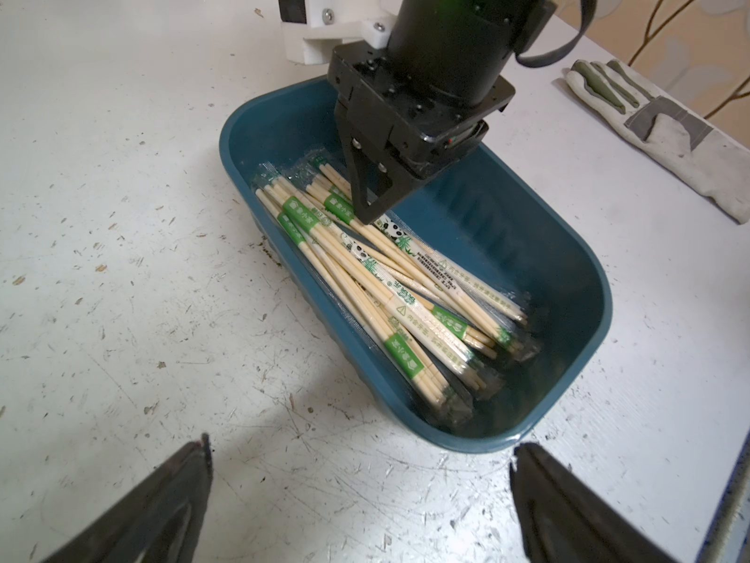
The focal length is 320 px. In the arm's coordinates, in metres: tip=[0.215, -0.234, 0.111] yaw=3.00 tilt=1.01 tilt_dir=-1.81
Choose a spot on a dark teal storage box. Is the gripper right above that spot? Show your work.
Dark teal storage box: at (484, 221)
Where the gripper would land: (335, 467)
Gap right in the image ≈ 0.113 m
Gap up in the image ≈ 0.165 m
Image right, in the arm's axes = (cos(yaw), sin(yaw)) = (cos(3.00), sin(3.00)) = (-0.990, 0.141)
Image up, in the arm's axes = (-sin(yaw), cos(yaw)) = (-0.141, -0.990)
Move = gap right × image right + gap up × image up = 0.113 × (-0.990, 0.141) + 0.165 × (-0.141, -0.990) = (-0.135, -0.147) m
Target = tip + move = (0.215, -0.234) + (-0.135, -0.147) = (0.080, -0.381) m
Distance to move = √((-0.135)² + (-0.147)²) = 0.200 m
Lined up (within 0.02 m)? 0.200 ≥ 0.02, so no
